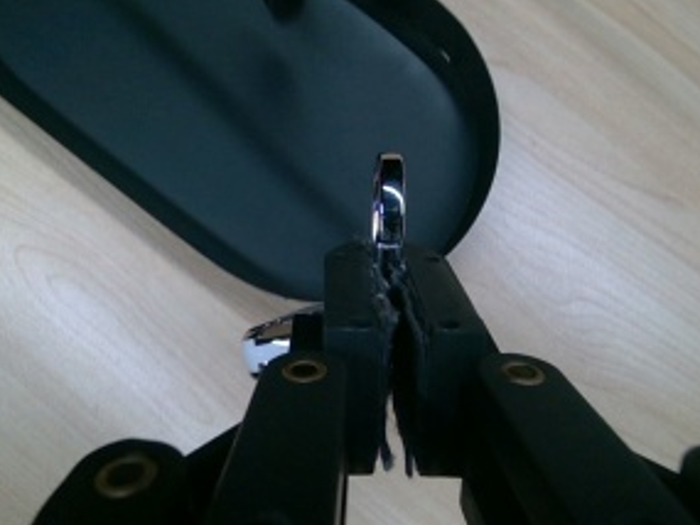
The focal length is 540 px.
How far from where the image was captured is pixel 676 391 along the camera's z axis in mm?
264

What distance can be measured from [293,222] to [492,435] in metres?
0.198

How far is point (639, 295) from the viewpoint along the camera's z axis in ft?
0.875

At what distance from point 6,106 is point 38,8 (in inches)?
2.01

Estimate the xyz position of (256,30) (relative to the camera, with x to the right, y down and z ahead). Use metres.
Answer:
(-0.046, -0.115, 0.264)

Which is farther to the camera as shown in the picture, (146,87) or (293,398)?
(146,87)

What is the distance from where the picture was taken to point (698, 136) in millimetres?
276

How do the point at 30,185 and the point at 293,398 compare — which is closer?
the point at 293,398

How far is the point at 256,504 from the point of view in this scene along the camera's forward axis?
0.051 m

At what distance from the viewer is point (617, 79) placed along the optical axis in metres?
0.276

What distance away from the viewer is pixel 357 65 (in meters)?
0.265

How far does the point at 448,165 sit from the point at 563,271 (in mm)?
77

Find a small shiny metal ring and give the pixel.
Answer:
[389, 202]

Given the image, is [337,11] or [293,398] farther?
[337,11]

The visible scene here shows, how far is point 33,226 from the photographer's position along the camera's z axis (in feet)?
0.828

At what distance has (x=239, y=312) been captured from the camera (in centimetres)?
25.4

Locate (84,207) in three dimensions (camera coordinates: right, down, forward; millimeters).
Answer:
(-128, -27, 254)

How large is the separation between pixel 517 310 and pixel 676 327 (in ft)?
0.266
